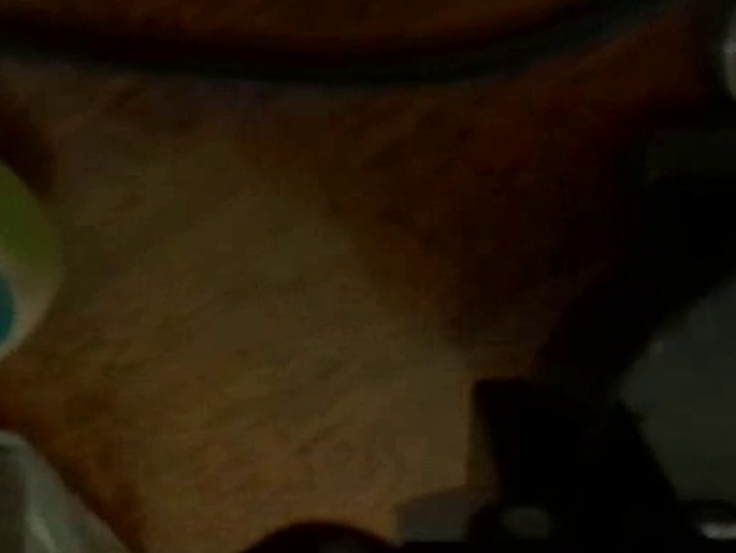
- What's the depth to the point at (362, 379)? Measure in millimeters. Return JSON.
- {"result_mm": 187}
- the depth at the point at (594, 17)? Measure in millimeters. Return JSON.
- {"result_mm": 133}
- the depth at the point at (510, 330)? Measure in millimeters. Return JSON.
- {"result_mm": 187}
